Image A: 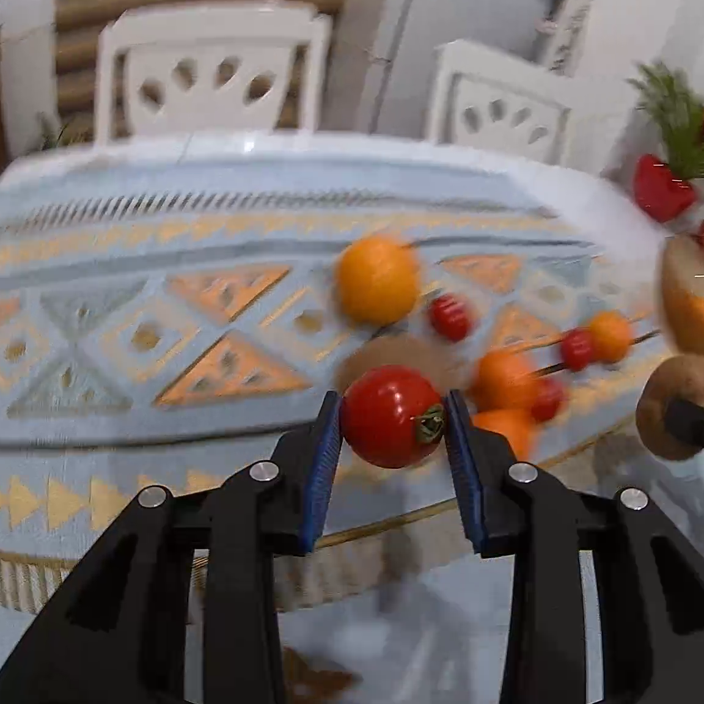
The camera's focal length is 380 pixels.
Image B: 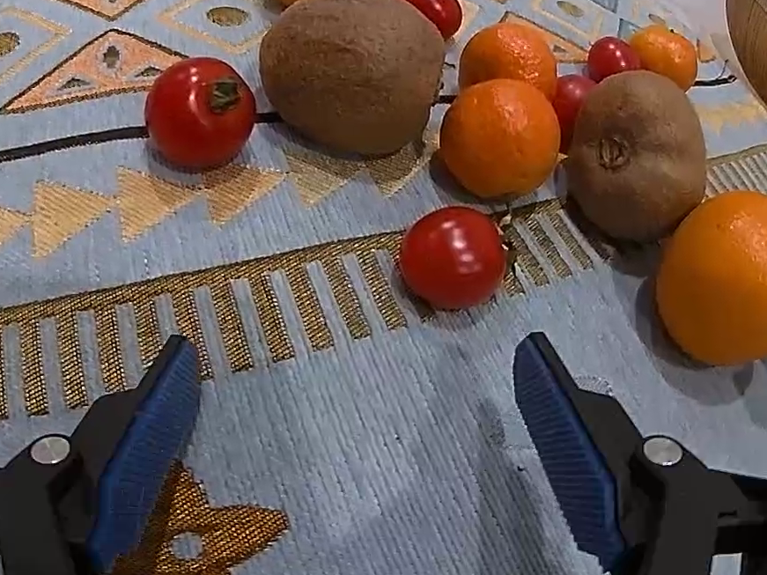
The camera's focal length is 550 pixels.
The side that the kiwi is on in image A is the right.
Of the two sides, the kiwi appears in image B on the right.
